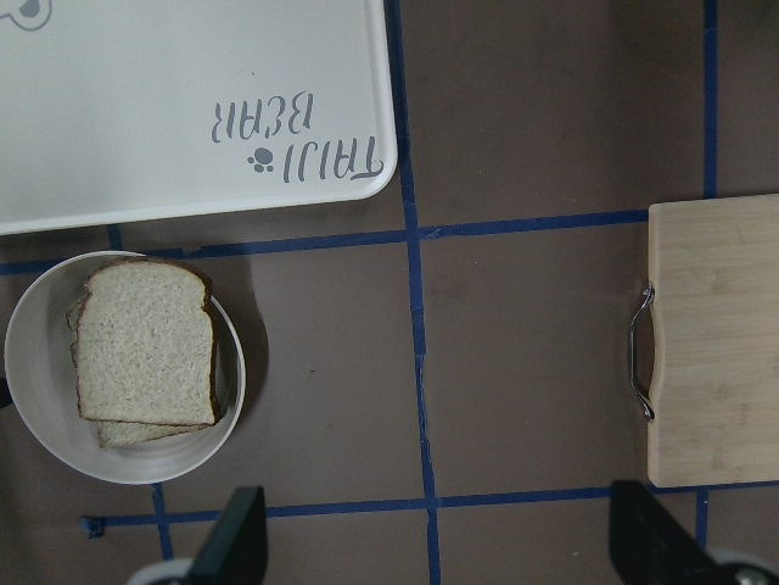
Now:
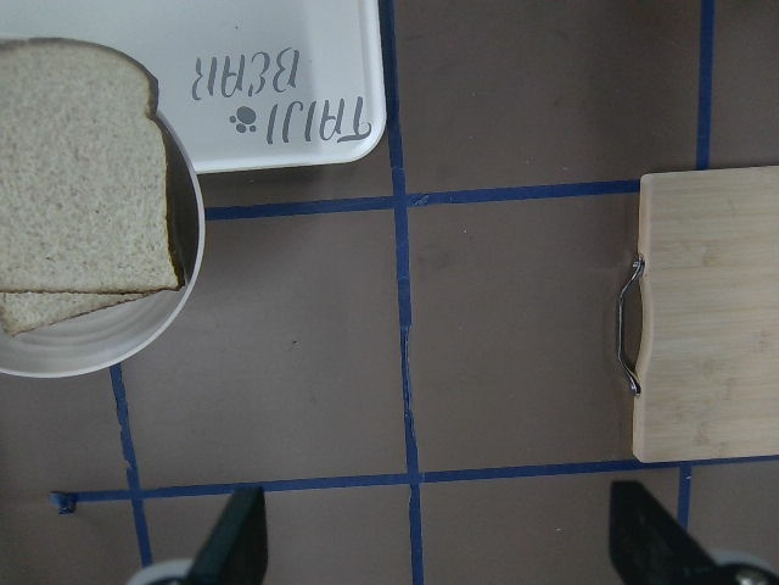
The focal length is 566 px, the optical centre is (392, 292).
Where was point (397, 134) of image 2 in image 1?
[408, 171]
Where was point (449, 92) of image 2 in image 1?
[458, 129]
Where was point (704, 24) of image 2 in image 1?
[708, 57]
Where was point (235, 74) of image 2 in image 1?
[252, 118]
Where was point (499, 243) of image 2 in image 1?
[510, 273]
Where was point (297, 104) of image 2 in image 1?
[312, 144]
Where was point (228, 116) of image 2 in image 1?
[246, 157]
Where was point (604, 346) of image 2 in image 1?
[616, 373]
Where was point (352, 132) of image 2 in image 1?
[365, 169]
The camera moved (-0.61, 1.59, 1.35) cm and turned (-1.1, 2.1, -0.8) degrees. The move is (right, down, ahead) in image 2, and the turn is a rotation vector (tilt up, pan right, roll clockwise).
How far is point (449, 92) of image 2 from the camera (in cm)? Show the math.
Match in image 1: (458, 129)
Lens distortion: small
Corrected for the turn = (458, 129) rotated by (1.1, -2.1, 0.8) degrees = (440, 119)
Shift in y = 119 - 92 = 27 px
Pixels from centre = 119 - 292 = -173 px
Depth = (focal length * move down - pixels from centre * move ahead) / shift = (566 * 1.59 - (-173) * 1.35) / 27 = (899.94 - (-233.55)) / 27 = 1133.49 / 27 = 42.0 cm
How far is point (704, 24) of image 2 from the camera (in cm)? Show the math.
Match in image 1: (708, 57)
Lens distortion: small
Corrected for the turn = (708, 57) rotated by (1.1, -2.1, 0.8) degrees = (687, 53)
Shift in y = 53 - 24 = 29 px
Pixels from centre = 53 - 292 = -239 px
Depth = (focal length * move down - pixels from centre * move ahead) / shift = (566 * 1.59 - (-239) * 1.35) / 29 = (899.94 - (-322.65)) / 29 = 1222.59 / 29 = 42.2 cm
